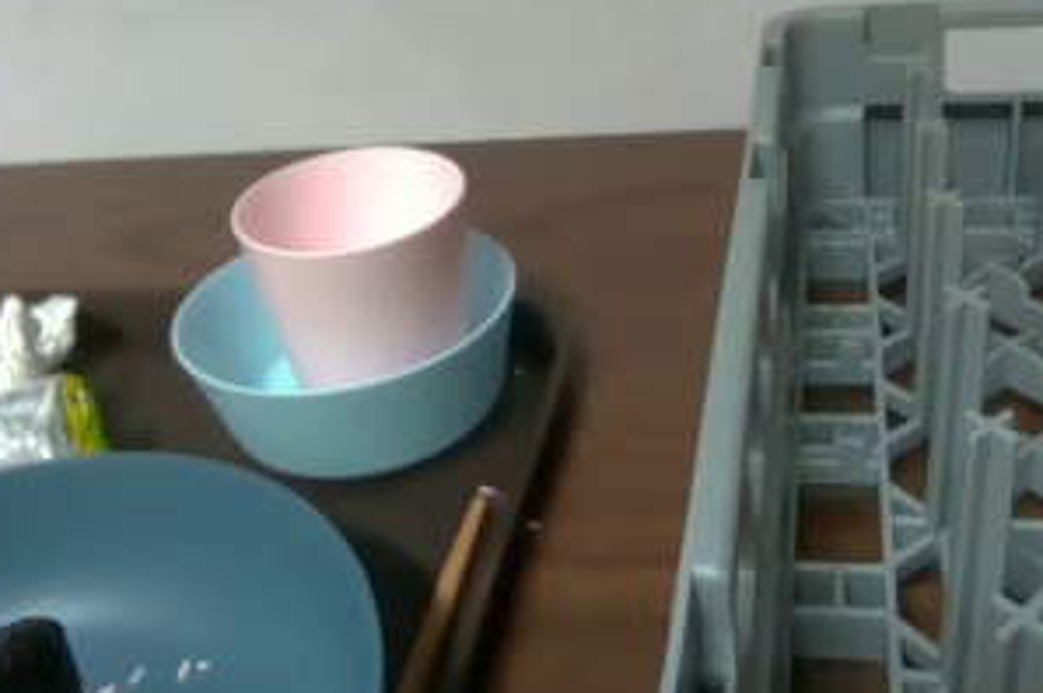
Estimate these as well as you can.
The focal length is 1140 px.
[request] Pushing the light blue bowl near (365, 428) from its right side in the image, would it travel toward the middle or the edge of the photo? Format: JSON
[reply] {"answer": "the edge"}
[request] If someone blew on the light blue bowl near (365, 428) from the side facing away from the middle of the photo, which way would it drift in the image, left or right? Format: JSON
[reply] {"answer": "right"}
